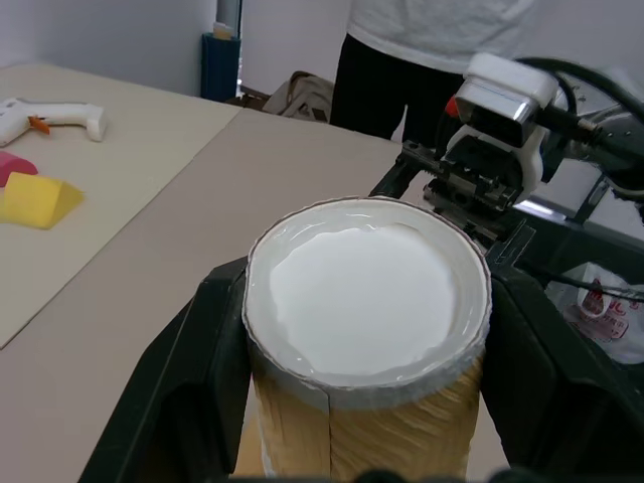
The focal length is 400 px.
- In three-dimensional space, how far apart are the spot at pixel x=383, y=28 and the spot at pixel x=504, y=356 (cm)? Digits only.
= 91.0
- How far away does the spot at pixel x=179, y=165 sit from the point where this was shot (cm)? Digits only.
= 51.1
- distance from camera to the spot at pixel x=520, y=107 (cm)? Digits only.
= 18.4
- How far does the spot at pixel x=436, y=25 lie from the point of view of this shot (cm)? Digits only.
= 81.6
- What's the depth of the spot at pixel x=463, y=411 in this frame (cm)? Digits only.
= 7.7
